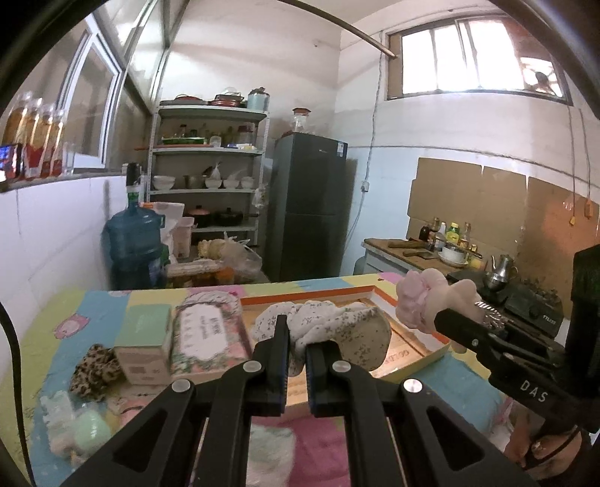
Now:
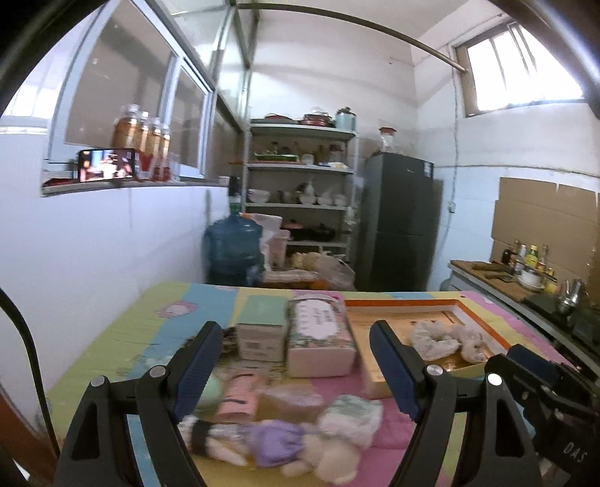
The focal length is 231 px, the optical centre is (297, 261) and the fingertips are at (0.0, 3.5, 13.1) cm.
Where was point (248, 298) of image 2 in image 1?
[128, 311]
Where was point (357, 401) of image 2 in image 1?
[261, 435]
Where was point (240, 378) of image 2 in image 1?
[128, 412]
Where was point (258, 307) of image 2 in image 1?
[138, 323]
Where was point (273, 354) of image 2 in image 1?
[161, 377]
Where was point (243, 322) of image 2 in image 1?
[120, 345]
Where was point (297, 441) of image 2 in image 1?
out of view
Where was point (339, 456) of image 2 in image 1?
out of view
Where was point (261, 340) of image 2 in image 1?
[144, 364]
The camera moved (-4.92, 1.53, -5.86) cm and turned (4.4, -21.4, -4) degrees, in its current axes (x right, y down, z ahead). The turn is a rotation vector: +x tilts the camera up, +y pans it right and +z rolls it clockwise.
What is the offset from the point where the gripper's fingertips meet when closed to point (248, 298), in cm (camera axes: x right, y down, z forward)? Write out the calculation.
In image 1: (128, 311)
Lens distortion: too large to triangulate
Depth by eye ≈ 36.6 cm
Right of the camera ≈ -8.0 cm
Down from the camera ≈ 6.0 cm
Offset = (right, down, depth) − fingertips = (-8.0, 6.0, 36.6) − (0.0, 3.5, 13.1) = (-8.0, 2.5, 23.5) cm
Between the fingers? no
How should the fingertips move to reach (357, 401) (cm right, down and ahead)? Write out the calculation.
In image 1: (261, 435)
Lens distortion: too large to triangulate
Depth by eye ≈ 21.2 cm
Right of the camera ≈ 6.5 cm
Down from the camera ≈ 15.3 cm
Offset = (right, down, depth) − fingertips = (6.5, 15.3, 21.2) − (0.0, 3.5, 13.1) = (6.5, 11.8, 8.1) cm
Between the fingers? no
